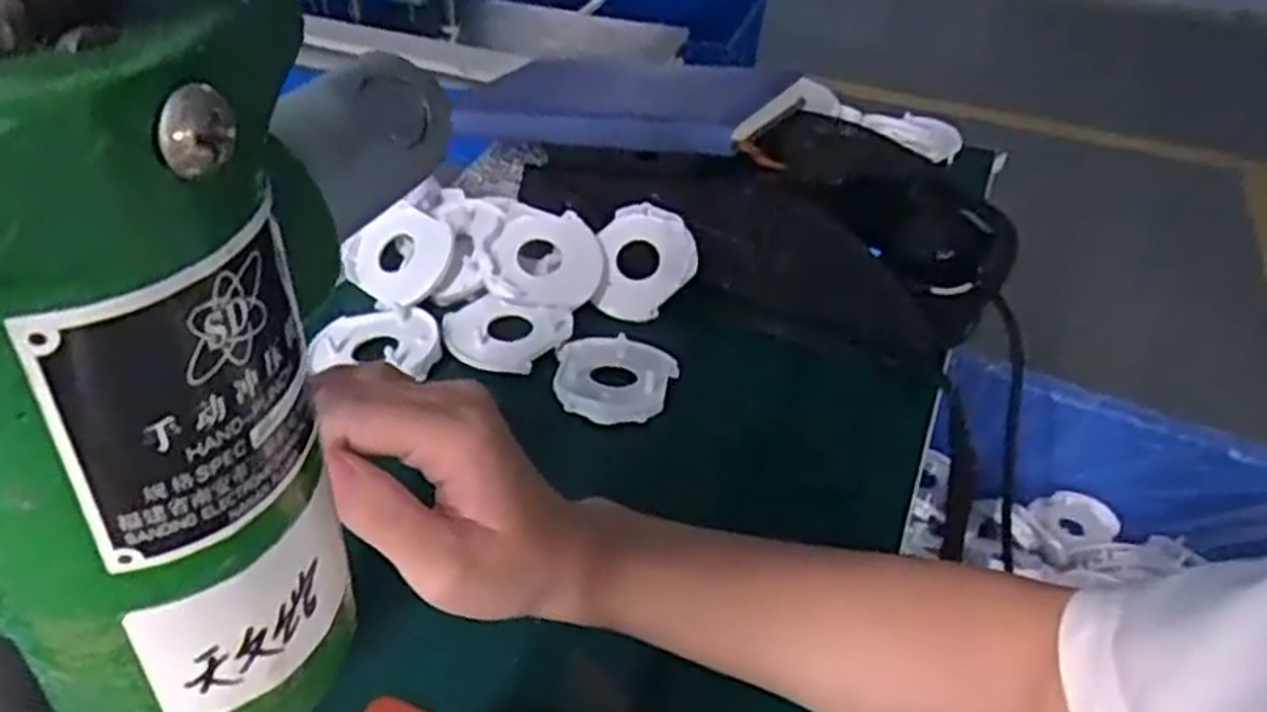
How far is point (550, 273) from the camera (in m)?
0.523
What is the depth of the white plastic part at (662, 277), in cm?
53.9
